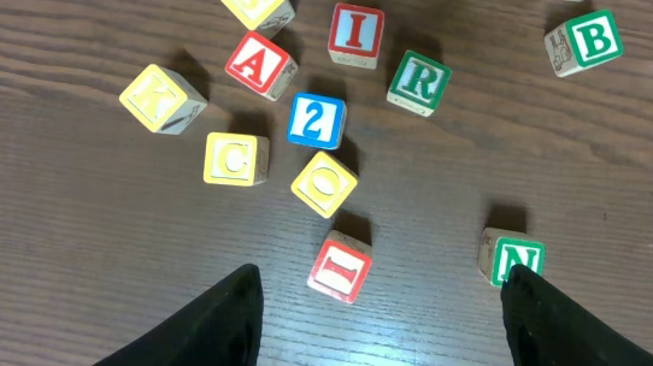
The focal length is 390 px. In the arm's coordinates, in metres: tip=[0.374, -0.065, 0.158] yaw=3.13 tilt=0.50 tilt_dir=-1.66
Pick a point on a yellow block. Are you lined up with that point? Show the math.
Yellow block: pixel (324, 183)
Where the gripper would land: (366, 210)
Gap right in the picture ≈ -0.025 m
Gap up in the picture ≈ 0.019 m
Picture right, in the arm's axes = (cos(yaw), sin(yaw)) = (cos(3.13), sin(3.13)) = (-1.000, 0.012)
Picture up, in the arm's axes = (-sin(yaw), cos(yaw)) = (-0.012, -1.000)
Move = gap right × picture right + gap up × picture up = -0.025 × (-1.000, 0.012) + 0.019 × (-0.012, -1.000) = (0.025, -0.019) m
New position = tip + move = (0.374, -0.065) + (0.025, -0.019) = (0.399, -0.084) m
Length of the move = √(0.025² + (-0.019)²) = 0.031 m
Lined up (within 0.02 m)? 0.031 ≥ 0.02, so no
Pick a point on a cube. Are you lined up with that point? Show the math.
Cube: pixel (584, 45)
Where the gripper would land: (366, 210)
Gap right in the picture ≈ 0.130 m
Gap up in the picture ≈ 0.104 m
Picture right, in the arm's axes = (cos(yaw), sin(yaw)) = (cos(3.13), sin(3.13)) = (-1.000, 0.012)
Picture up, in the arm's axes = (-sin(yaw), cos(yaw)) = (-0.012, -1.000)
Move = gap right × picture right + gap up × picture up = 0.130 × (-1.000, 0.012) + 0.104 × (-0.012, -1.000) = (-0.131, -0.102) m
New position = tip + move = (0.374, -0.065) + (-0.131, -0.102) = (0.243, -0.167) m
Length of the move = √((-0.131)² + (-0.102)²) = 0.166 m
Lined up (within 0.02 m)? 0.166 ≥ 0.02, so no
